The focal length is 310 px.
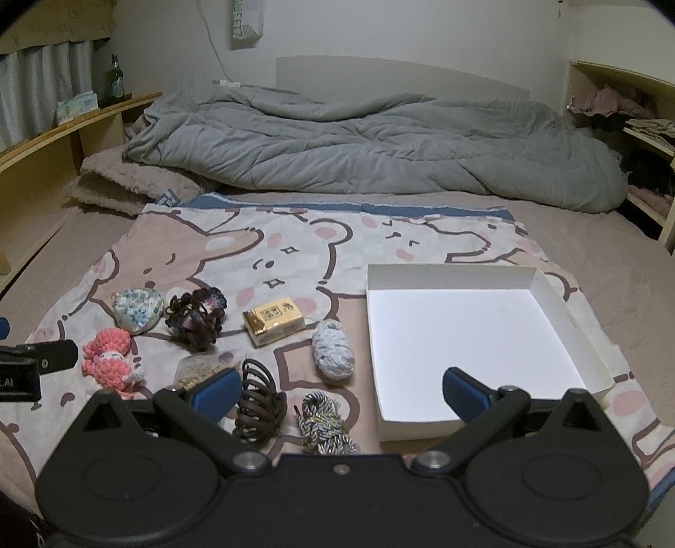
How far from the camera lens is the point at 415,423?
0.274m

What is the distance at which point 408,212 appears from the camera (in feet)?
2.459

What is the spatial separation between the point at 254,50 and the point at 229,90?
32.2cm

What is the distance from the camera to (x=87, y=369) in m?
0.326

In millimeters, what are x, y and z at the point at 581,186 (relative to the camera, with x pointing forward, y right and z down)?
(838, 852, -379)

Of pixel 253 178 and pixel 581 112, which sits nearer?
pixel 253 178

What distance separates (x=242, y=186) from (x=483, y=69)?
118.3 centimetres

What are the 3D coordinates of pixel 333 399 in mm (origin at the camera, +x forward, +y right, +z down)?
(351, -13, 125)

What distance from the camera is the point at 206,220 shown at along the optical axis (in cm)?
67.0

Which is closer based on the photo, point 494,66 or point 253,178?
point 253,178

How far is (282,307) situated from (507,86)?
4.773 feet

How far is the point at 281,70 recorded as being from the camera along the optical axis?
3.530 ft

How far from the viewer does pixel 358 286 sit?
20.49 inches

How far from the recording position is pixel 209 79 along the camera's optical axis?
3.512 ft

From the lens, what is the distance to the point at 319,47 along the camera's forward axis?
1019 millimetres

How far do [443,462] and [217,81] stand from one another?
1357 millimetres

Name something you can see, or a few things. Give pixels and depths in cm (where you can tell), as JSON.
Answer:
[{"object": "striped cord", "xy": [323, 424]}, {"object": "open white box", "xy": [477, 337], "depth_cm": 42.5}, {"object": "rumpled grey duvet", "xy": [371, 143], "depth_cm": 92.2}]
